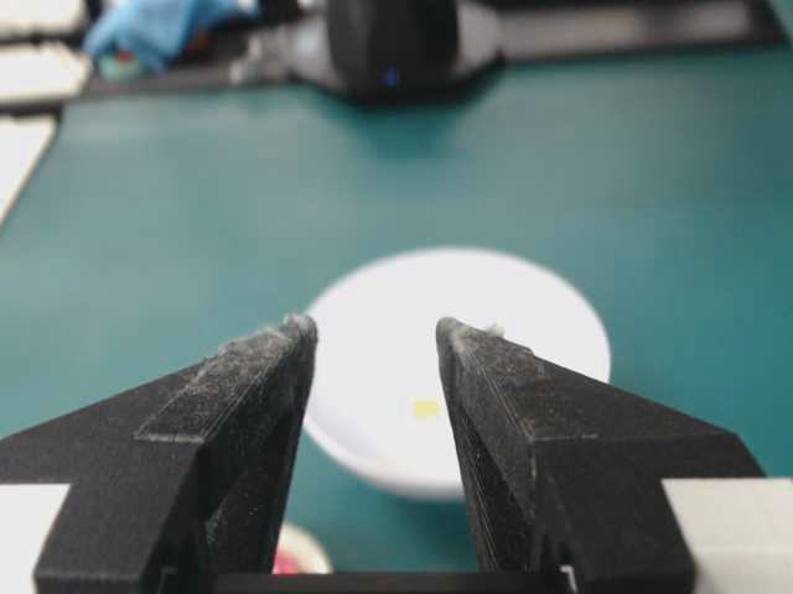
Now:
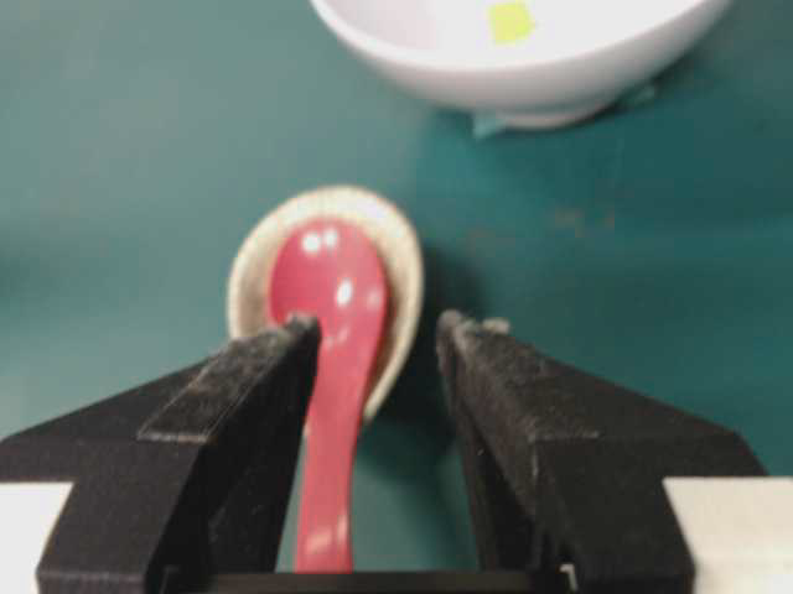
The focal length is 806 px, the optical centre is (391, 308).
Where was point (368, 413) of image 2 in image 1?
out of view
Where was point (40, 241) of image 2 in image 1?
hidden
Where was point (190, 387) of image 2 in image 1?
on the gripper
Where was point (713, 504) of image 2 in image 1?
on the gripper
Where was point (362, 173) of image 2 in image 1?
[307, 508]
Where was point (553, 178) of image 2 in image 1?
[446, 539]
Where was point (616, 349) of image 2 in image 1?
out of view
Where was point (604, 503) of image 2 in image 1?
on the gripper
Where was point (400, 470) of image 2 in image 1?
out of view
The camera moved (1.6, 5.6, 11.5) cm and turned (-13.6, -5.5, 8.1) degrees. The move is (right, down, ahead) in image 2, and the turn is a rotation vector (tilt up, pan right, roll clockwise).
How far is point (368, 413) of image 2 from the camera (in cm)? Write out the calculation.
Same point in image 1: out of view, so can't triangulate
Depth ≈ 22.1 cm
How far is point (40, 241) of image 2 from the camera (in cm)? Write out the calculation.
Same point in image 1: hidden, so can't triangulate
Depth ≈ 33.2 cm
